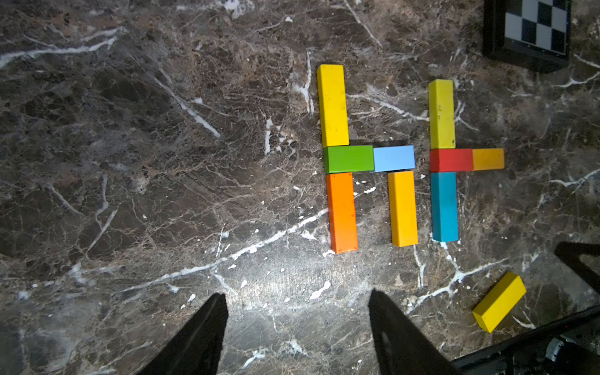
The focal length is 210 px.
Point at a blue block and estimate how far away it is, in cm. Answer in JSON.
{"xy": [444, 206], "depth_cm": 28.9}
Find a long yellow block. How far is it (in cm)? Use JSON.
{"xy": [442, 136], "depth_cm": 28.9}
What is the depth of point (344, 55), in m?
0.270
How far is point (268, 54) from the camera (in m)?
0.246
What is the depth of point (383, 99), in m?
0.283
